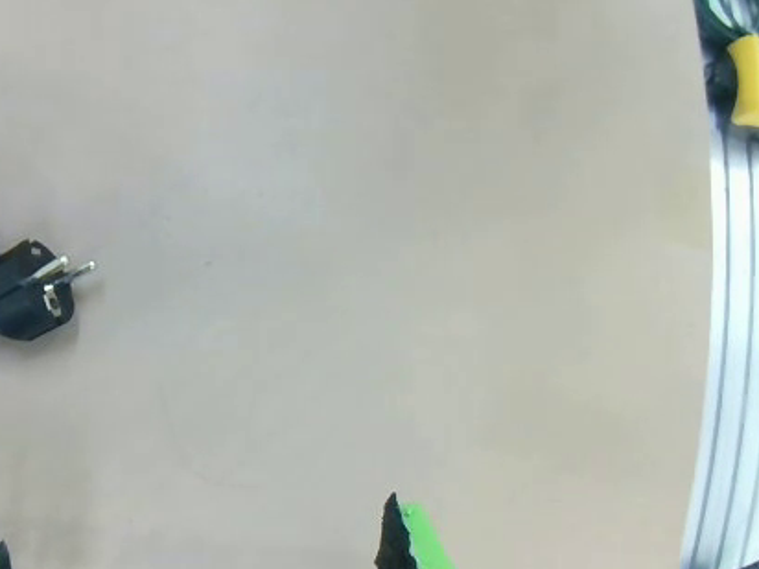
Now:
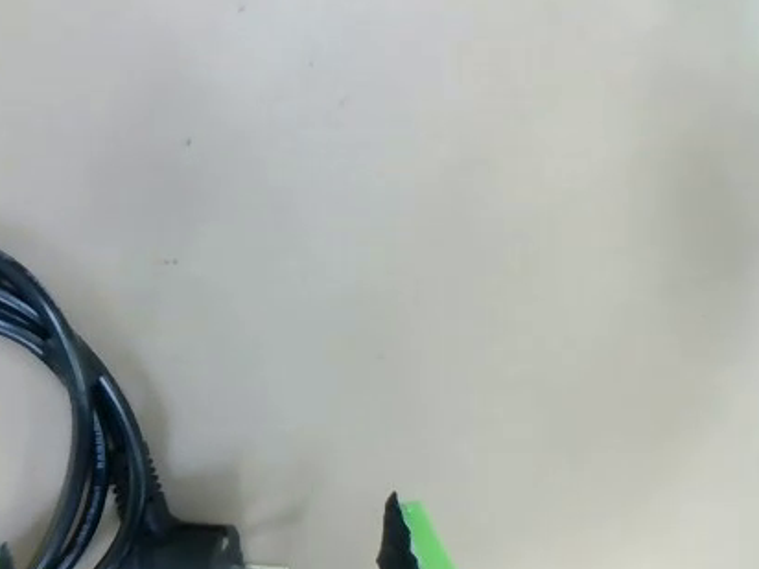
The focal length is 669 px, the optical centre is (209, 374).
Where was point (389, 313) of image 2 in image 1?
[123, 76]
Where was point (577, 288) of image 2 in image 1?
[263, 15]
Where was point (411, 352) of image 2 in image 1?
[148, 94]
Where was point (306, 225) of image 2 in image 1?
[51, 46]
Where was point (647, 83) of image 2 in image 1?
out of view
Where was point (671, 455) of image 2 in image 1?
[429, 110]
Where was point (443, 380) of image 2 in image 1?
[179, 104]
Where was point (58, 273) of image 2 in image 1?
out of view
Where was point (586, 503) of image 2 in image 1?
[361, 166]
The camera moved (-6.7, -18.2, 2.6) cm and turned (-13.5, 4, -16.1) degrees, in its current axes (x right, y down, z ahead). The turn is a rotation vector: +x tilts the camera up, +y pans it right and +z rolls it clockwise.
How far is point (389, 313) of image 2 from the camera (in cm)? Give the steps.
Match in image 1: (123, 76)
Lens distortion: too large to triangulate
Estimated depth ≈ 21.0 cm
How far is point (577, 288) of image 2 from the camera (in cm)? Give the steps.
Match in image 1: (263, 15)
Lens distortion: too large to triangulate
Estimated depth ≈ 20.7 cm
